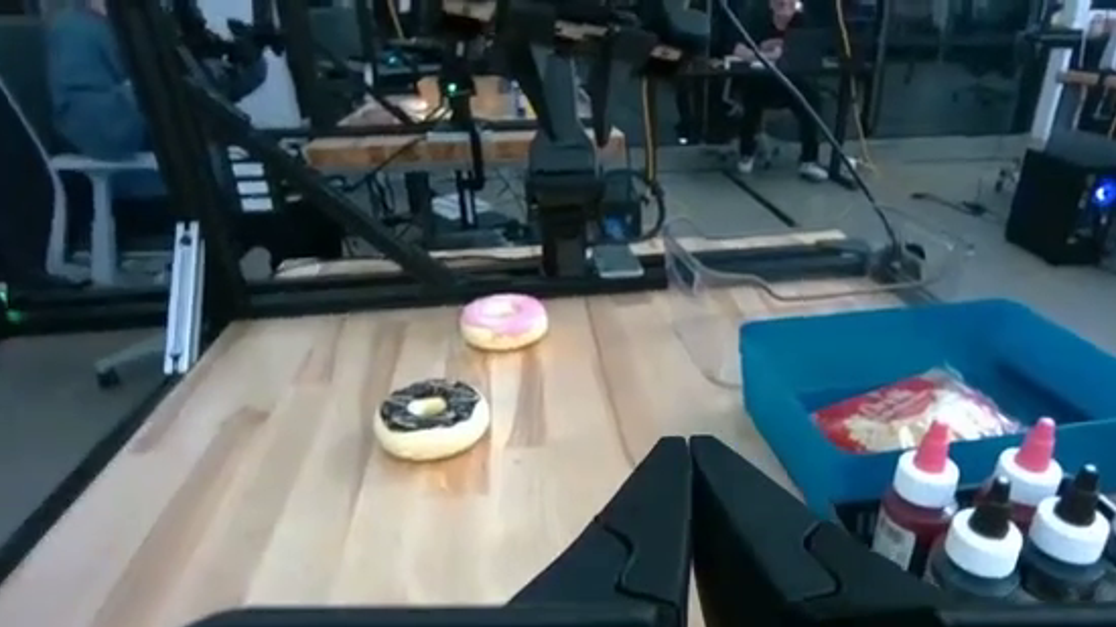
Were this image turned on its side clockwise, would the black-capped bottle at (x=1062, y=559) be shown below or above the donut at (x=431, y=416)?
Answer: below
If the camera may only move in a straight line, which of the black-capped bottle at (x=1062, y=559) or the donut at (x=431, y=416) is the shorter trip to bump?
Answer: the black-capped bottle
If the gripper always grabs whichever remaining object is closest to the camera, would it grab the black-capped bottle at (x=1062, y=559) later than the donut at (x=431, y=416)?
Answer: no
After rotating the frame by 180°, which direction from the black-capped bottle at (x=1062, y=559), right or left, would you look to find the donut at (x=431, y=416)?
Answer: right
